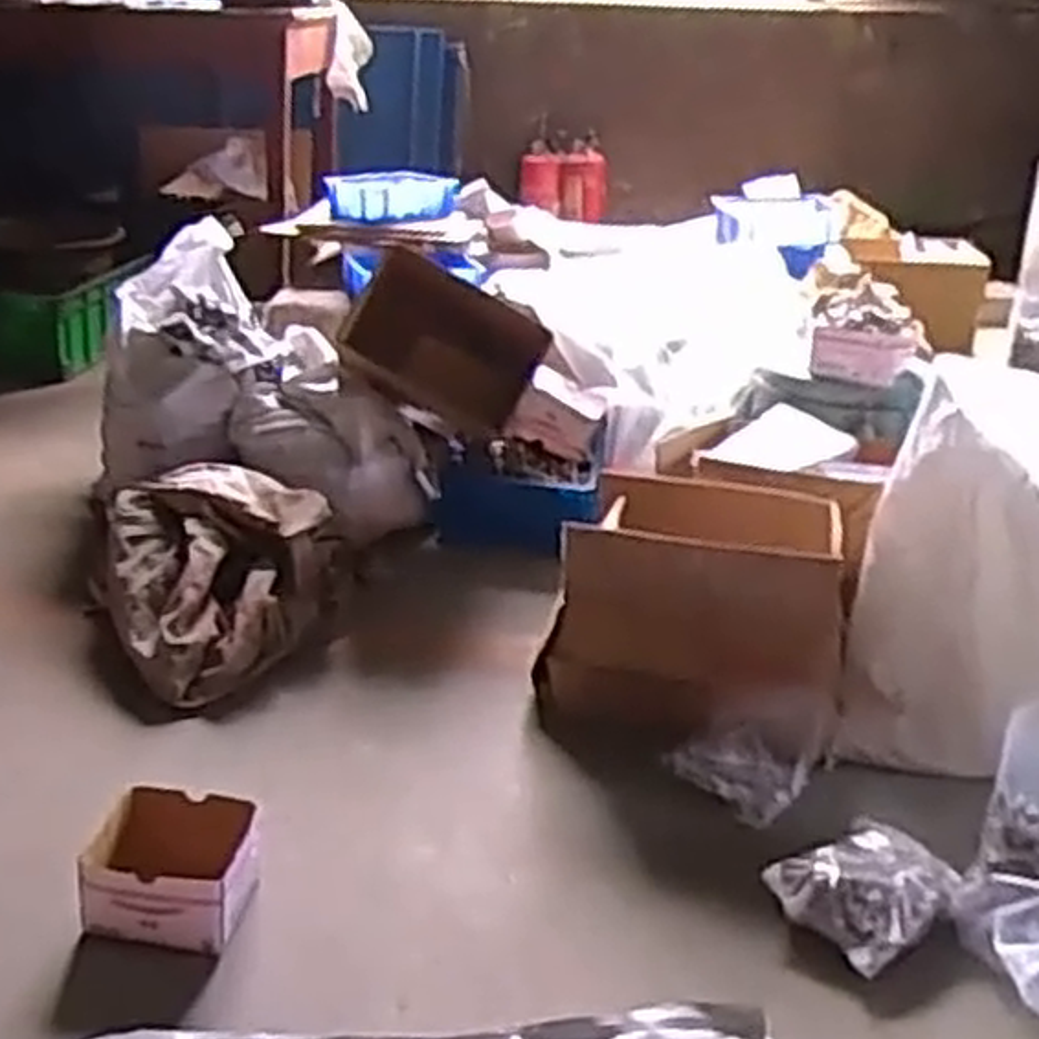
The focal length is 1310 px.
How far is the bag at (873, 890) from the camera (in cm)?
138.2
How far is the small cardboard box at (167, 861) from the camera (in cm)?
135.0
